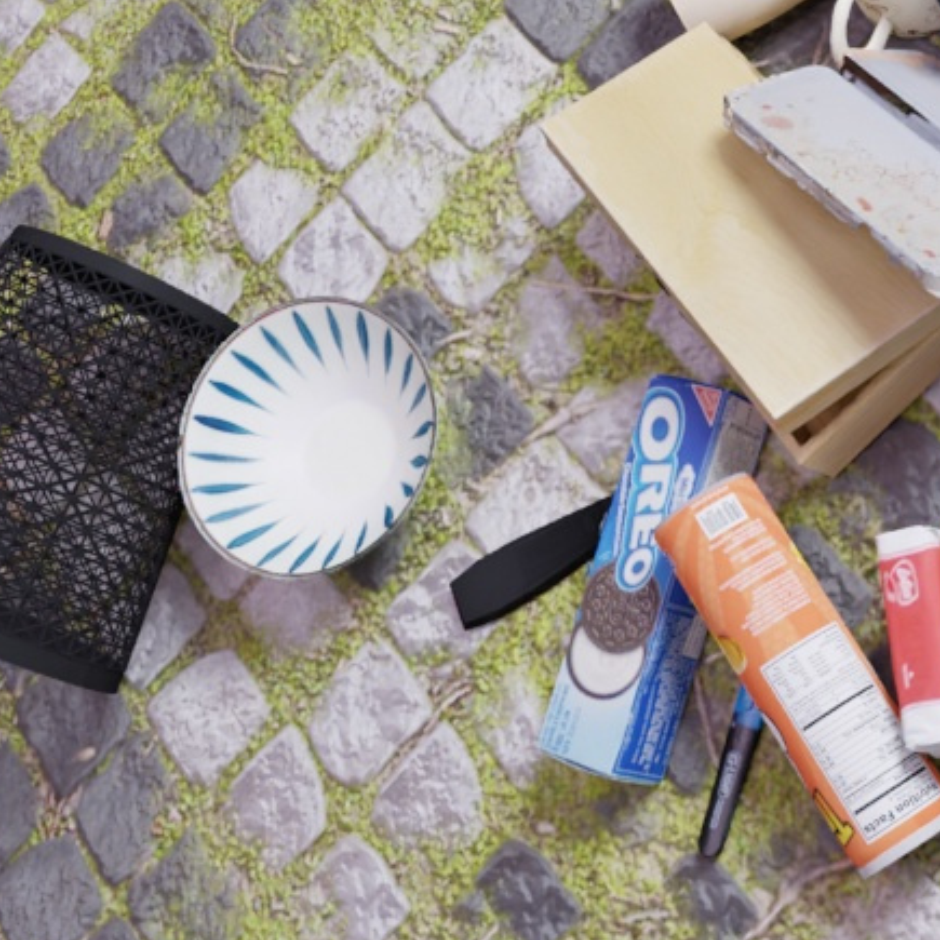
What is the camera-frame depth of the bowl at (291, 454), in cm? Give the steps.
Opposite edges: (305, 300), (305, 576)
True size parallel to the image plane ≈ 17.4 cm
Size in the image = 576 − 300 = 276 px
Focal length ≈ 1980 px
Distance = focal length × true size ÷ size in the image = 1980 × 17.4 ÷ 276 = 124.8 cm
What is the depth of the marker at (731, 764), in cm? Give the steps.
Opposite edges: (748, 691), (704, 860)
True size parallel to the image plane ≈ 9.8 cm
Size in the image = √((748 − 704)² + (860 − 691)²) = 175 px
Distance = focal length × true size ÷ size in the image = 1980 × 9.8 ÷ 175 = 110.9 cm
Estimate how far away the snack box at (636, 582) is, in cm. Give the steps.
Opposite edges: (711, 386), (595, 776)
True size parallel to the image plane ≈ 23.3 cm
Size in the image = √((711 − 595)² + (776 − 386)²) = 407 px
Distance = focal length × true size ÷ size in the image = 1980 × 23.3 ÷ 407 = 113.4 cm
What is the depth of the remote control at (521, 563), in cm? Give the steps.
Opposite edges: (451, 594), (611, 505)
True size parallel to the image plane ≈ 11.1 cm
Size in the image = √((611 − 451)² + (594 − 505)²) = 183 px
Distance = focal length × true size ÷ size in the image = 1980 × 11.1 ÷ 183 = 120.1 cm
